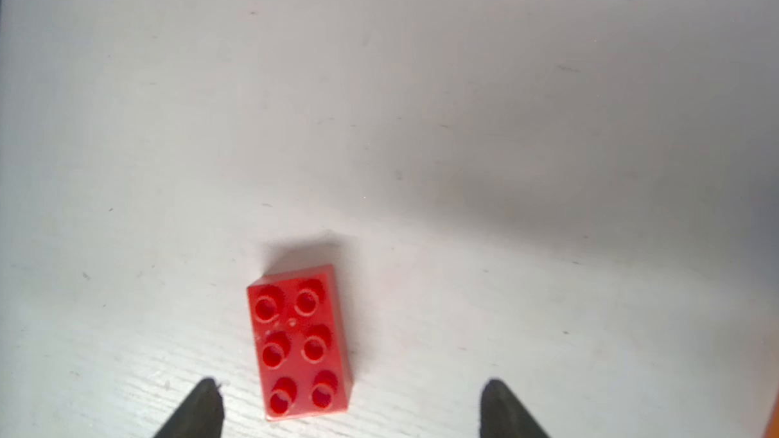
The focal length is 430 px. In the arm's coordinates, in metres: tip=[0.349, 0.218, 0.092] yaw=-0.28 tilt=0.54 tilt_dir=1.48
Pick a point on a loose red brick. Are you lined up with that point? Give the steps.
Loose red brick: pixel (300, 341)
Spot straight below the gripper: (369, 304)
Error right in the picture ≈ -0.024 m
Error up in the picture ≈ -0.009 m
Picture right, in the arm's axes = (cos(yaw), sin(yaw)) = (cos(-0.28), sin(-0.28)) = (0.961, -0.276)
Picture up, in the arm's axes = (-sin(yaw), cos(yaw)) = (0.276, 0.961)
Move = error right × picture right + error up × picture up = -0.024 × (0.961, -0.276) + (-0.009) × (0.276, 0.961) = (-0.026, -0.002) m
New position = tip + move = (0.349, 0.218) + (-0.026, -0.002) = (0.323, 0.216) m
Distance to move = √((-0.026)² + (-0.002)²) = 0.026 m
Lined up (within 0.02 m)? 0.026 ≥ 0.02, so no
